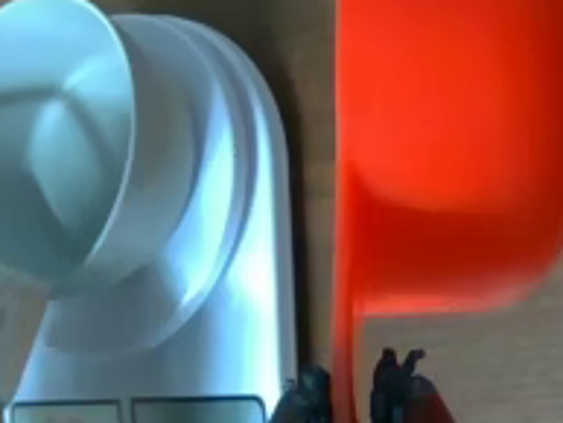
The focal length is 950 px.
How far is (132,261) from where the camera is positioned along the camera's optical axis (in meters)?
0.350

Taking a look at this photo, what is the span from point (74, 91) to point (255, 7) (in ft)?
0.276

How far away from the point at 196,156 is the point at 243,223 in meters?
0.031

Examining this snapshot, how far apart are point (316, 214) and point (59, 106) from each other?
12.0 cm

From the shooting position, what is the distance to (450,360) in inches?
13.10

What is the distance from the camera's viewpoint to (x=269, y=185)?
0.360 meters

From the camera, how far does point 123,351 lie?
381 mm

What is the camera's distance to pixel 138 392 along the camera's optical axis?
1.275 ft

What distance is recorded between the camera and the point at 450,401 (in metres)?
0.331

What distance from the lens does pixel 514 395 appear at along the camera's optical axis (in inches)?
12.50

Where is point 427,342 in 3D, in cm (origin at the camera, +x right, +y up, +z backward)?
(5.2, -4.6, -33.9)

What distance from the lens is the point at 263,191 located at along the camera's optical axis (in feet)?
1.184

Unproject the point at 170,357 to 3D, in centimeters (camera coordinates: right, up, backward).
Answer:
(-4.2, -5.6, -37.9)

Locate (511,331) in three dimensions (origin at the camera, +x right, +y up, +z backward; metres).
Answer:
(0.078, -0.040, -0.320)

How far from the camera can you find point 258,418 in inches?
13.91
